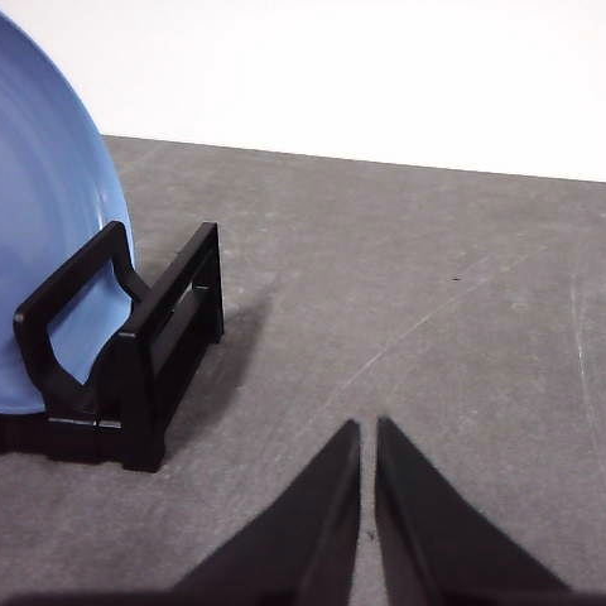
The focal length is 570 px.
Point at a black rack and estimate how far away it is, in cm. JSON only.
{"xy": [112, 417], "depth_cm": 27.0}
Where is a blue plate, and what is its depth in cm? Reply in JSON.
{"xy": [37, 188], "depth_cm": 31.6}
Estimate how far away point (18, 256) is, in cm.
30.0
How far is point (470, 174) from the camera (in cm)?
69.5
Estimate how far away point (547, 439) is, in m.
0.311
